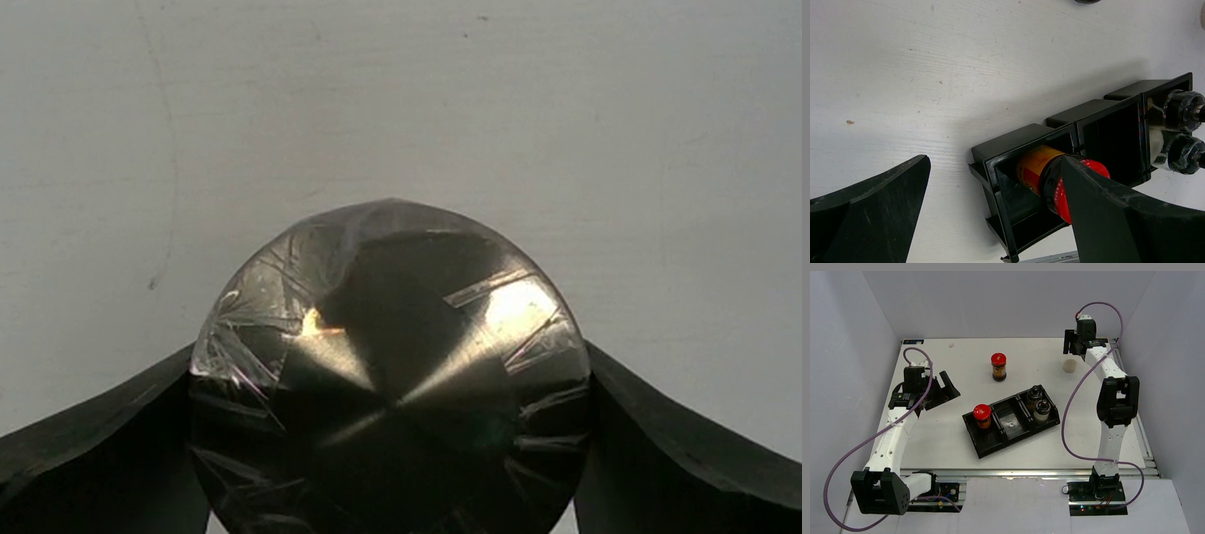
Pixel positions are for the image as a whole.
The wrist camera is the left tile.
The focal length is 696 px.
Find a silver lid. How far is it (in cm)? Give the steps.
Position in the image: (388, 421)
Endpoints: (192, 404), (589, 404)
Size in pixels = 589 - 192 = 397 px
True size ≈ 6.5 cm
Depth = focal length × true size / size in pixels = 696 × 6.5 / 397 = 11.4 cm
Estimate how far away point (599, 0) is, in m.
0.276
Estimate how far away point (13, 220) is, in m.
0.261
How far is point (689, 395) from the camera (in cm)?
27.5
